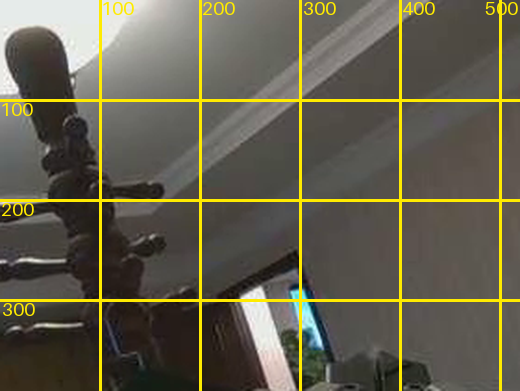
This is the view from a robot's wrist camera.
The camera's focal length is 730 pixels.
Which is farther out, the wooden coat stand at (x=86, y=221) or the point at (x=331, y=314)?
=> Looks like the point at (x=331, y=314).
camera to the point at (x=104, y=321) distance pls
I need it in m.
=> About 0.96 metres.
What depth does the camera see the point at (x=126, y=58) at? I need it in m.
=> The camera is 2.97 metres from the point at (x=126, y=58).
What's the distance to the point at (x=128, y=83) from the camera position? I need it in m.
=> About 3.18 metres.
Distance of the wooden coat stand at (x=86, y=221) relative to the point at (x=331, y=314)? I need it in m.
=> Best guess: 3.98 metres.
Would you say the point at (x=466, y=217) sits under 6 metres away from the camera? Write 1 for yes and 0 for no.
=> 1
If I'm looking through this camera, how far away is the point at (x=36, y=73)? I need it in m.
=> The camera is 1.04 metres from the point at (x=36, y=73).
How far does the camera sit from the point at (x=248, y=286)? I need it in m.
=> About 5.41 metres.
